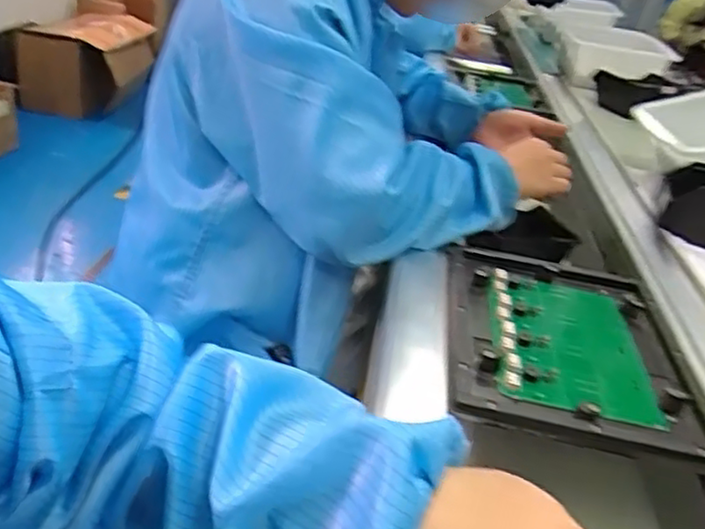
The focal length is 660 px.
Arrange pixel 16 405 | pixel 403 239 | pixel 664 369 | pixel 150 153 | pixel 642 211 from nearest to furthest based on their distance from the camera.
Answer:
pixel 16 405 < pixel 664 369 < pixel 403 239 < pixel 150 153 < pixel 642 211

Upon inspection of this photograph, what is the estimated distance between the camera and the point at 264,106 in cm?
62.5

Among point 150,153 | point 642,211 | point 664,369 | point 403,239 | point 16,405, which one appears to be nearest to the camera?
point 16,405

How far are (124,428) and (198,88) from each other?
0.445 meters

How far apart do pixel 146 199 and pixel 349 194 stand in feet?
0.861

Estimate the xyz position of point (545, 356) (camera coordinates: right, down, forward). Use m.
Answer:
(0.153, 0.073, 0.541)

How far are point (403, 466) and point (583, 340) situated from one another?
367 millimetres

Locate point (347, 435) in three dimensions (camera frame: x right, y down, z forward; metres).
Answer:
(-0.002, 0.070, 0.271)

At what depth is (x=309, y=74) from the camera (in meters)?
0.591

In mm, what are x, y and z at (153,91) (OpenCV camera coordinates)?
(-216, -187, 704)

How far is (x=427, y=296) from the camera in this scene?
589 mm

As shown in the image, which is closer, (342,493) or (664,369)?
(342,493)

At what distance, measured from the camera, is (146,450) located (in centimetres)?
29.4

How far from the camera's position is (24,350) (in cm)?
27.7

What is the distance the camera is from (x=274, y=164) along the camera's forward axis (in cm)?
64.3

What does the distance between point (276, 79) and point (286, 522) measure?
429mm

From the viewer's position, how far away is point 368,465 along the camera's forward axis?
0.882 ft

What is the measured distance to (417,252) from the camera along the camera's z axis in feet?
2.132

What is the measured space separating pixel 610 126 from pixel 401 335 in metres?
0.890

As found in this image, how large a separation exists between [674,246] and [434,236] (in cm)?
29.6

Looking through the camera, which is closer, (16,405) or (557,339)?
(16,405)

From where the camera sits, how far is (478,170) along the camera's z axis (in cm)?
73.9

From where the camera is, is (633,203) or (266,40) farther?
(633,203)
